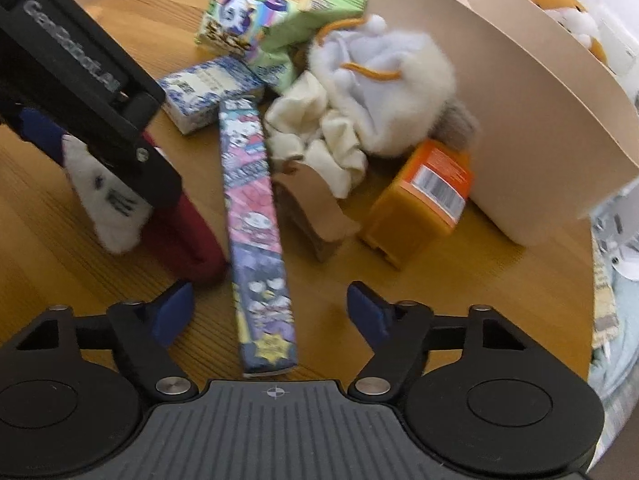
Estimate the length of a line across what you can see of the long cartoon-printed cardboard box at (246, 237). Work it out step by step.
Actual size: about 2.4 cm
Edges: (228, 240), (280, 234)
Size in pixels = sqrt((280 - 228)^2 + (240 - 234)^2) = 52 px
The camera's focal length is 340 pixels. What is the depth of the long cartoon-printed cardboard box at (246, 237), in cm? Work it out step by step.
Distance from the camera = focal length * actual size / size in pixels = 340 * 2.4 / 52 = 15.7 cm
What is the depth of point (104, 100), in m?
0.075
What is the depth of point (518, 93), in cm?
13.6
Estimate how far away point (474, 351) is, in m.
0.063
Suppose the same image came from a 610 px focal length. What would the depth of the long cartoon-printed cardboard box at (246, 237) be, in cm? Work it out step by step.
Distance from the camera = focal length * actual size / size in pixels = 610 * 2.4 / 52 = 28.2 cm
